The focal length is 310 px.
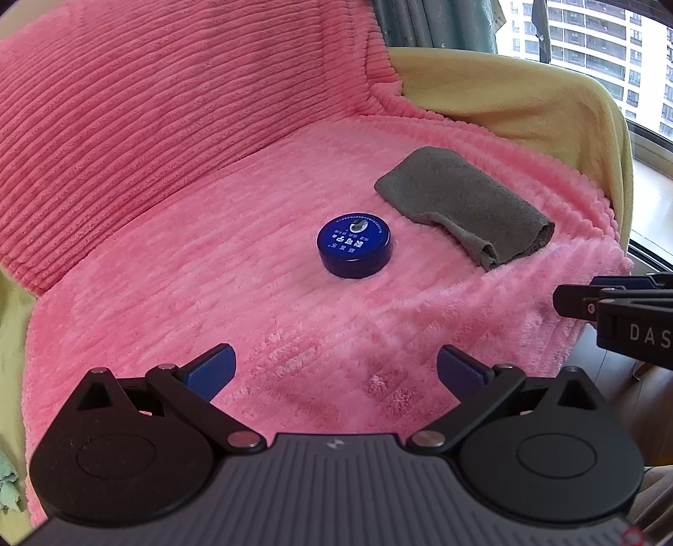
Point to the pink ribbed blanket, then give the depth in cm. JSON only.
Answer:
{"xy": [176, 234], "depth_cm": 35.9}

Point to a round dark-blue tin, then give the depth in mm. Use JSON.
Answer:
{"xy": [354, 245], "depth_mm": 268}

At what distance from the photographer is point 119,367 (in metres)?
0.228

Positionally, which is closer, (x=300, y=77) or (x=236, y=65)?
(x=236, y=65)

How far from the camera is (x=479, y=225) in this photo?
26.6 cm

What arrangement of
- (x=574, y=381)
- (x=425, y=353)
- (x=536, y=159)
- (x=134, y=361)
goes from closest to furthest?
(x=574, y=381)
(x=425, y=353)
(x=134, y=361)
(x=536, y=159)

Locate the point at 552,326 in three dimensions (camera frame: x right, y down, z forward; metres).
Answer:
(0.158, 0.038, 0.190)

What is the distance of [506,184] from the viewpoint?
333 millimetres

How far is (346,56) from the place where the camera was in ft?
1.631

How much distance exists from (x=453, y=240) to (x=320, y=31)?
0.493 metres

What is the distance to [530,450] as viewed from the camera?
0.161 feet

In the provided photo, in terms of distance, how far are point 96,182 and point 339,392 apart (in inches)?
17.07

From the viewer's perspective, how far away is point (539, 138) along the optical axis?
0.403 metres

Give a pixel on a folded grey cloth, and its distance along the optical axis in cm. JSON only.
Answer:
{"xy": [465, 203], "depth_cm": 28.2}

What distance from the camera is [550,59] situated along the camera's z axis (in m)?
1.246

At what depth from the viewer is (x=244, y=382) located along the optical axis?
0.671ft

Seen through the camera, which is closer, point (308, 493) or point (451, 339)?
point (308, 493)

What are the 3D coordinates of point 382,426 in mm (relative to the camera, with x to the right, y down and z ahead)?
(26, 90, 169)

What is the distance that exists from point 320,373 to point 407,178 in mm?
229

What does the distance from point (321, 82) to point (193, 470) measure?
632 mm
